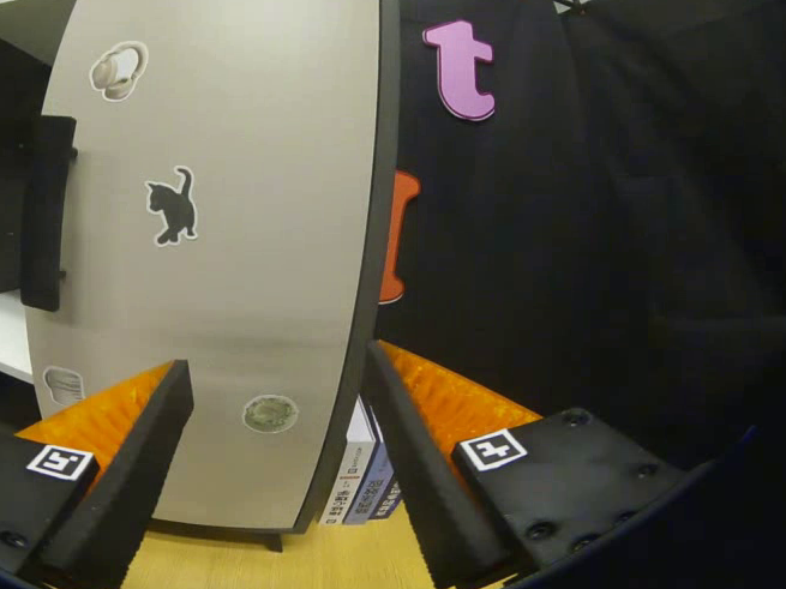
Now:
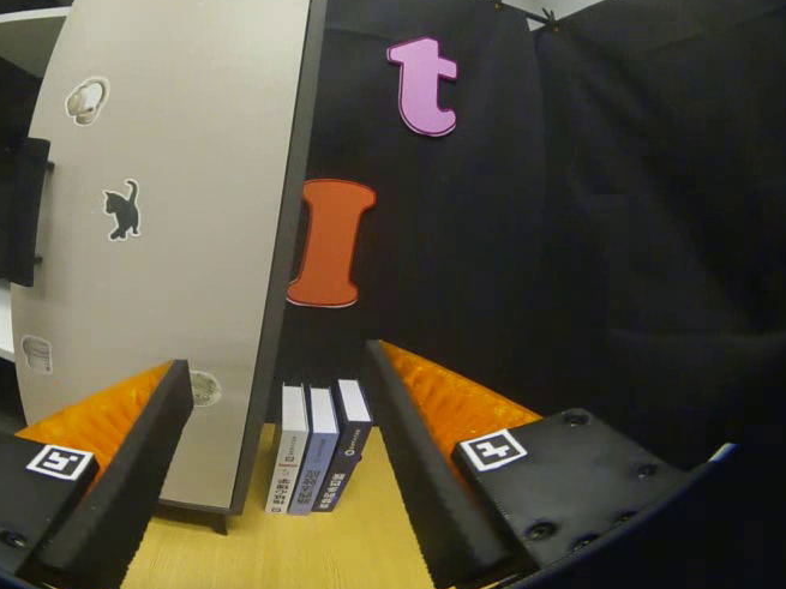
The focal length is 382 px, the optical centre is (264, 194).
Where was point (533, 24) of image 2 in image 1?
[560, 7]
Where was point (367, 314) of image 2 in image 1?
[415, 309]
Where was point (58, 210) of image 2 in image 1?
[87, 210]
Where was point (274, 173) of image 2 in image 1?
[359, 148]
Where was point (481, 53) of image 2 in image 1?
[514, 36]
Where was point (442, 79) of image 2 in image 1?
[479, 62]
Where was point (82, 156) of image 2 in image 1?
[115, 139]
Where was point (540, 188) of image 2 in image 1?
[580, 174]
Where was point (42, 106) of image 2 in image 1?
[56, 87]
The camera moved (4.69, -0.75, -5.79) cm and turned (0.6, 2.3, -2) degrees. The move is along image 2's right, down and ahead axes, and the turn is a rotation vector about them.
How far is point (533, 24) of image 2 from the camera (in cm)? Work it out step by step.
Match in image 1: (560, 7)
Lens distortion: too large to triangulate
Depth: about 88.0 cm
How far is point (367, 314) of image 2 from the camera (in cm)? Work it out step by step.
Match in image 1: (415, 309)
Lens distortion: too large to triangulate
Depth: about 78.5 cm
